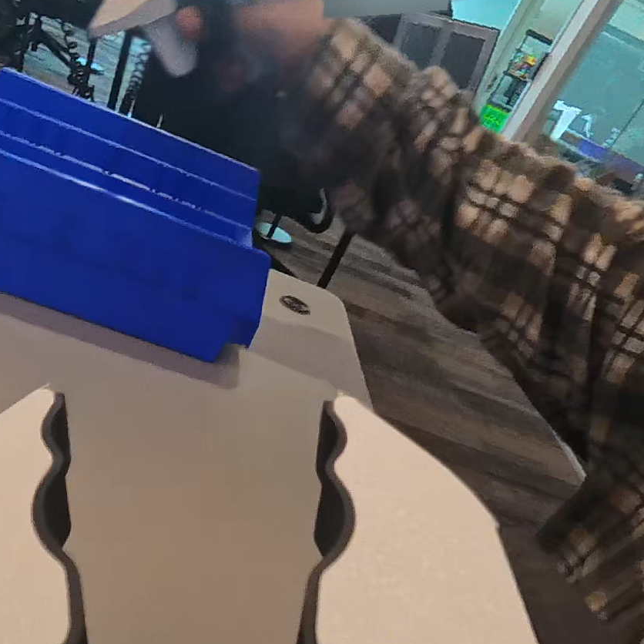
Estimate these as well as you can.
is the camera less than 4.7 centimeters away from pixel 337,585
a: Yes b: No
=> b
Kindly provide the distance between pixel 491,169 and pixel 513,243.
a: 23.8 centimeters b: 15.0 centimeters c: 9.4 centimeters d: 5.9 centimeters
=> d
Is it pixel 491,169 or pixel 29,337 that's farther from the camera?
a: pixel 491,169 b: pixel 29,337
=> a
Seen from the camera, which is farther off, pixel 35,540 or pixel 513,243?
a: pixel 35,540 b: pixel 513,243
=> b
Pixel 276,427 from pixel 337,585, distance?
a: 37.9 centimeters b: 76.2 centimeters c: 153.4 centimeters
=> a
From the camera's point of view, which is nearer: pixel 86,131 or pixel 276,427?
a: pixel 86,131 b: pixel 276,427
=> b
